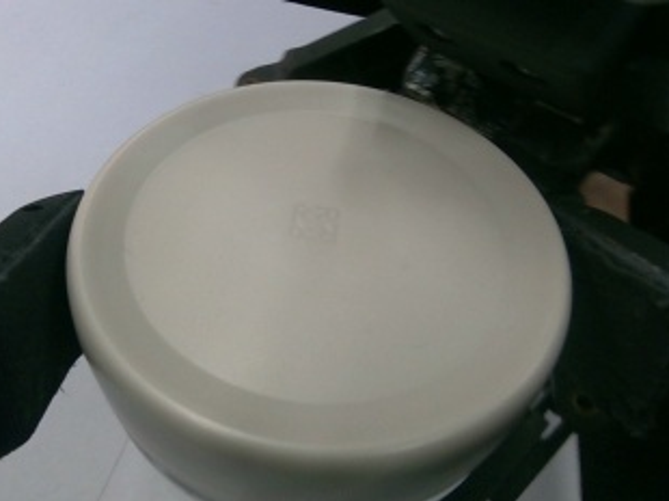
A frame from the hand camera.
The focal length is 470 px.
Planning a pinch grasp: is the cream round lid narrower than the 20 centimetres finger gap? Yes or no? yes
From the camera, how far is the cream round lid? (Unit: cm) Close to 7.5 centimetres.
